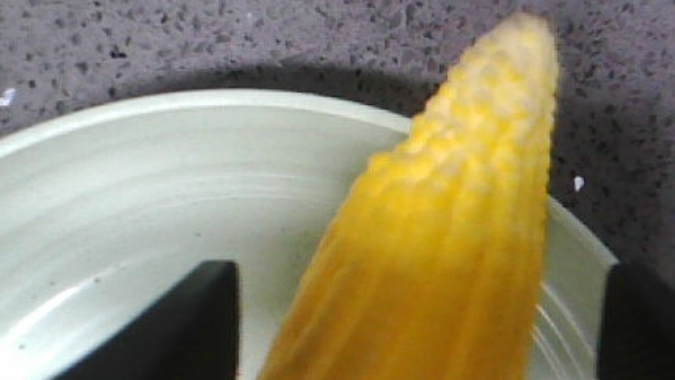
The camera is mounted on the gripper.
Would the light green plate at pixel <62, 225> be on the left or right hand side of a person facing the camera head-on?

right

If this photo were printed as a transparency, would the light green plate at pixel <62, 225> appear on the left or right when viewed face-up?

left

